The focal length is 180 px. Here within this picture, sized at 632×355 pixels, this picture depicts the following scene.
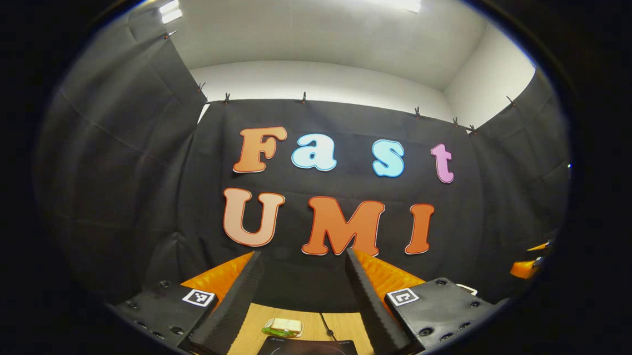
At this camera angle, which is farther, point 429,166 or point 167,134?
point 429,166

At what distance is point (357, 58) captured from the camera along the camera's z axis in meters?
1.80

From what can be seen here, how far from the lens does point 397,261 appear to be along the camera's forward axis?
27.42 inches

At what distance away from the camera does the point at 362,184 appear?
81.4cm

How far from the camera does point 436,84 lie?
1891mm

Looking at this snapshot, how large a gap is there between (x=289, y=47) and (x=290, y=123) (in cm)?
168.1

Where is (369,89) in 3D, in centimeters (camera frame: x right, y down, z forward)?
(64.0, -112.9, 173.4)

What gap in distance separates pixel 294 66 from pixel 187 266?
8.018 ft

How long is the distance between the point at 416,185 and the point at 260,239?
0.81m

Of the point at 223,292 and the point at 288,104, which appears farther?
the point at 288,104

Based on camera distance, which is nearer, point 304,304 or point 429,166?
point 304,304

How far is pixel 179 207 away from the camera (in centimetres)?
69.3

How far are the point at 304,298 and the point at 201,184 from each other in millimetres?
838

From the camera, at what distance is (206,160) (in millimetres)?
835

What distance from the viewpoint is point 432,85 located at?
6.412 feet

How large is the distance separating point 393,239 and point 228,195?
81.8 centimetres

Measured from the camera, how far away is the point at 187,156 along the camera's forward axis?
80.0cm

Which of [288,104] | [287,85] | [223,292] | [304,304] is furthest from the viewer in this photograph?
[287,85]

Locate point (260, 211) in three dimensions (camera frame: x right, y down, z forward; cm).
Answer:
(-25.0, 17.7, 76.7)

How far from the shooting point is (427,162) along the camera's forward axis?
33.60 inches

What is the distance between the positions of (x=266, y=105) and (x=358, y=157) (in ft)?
2.22

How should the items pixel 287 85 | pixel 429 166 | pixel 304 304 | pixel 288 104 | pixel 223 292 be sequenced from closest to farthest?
pixel 223 292
pixel 304 304
pixel 429 166
pixel 288 104
pixel 287 85

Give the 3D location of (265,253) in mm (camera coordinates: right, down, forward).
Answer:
(-223, 400, 724)
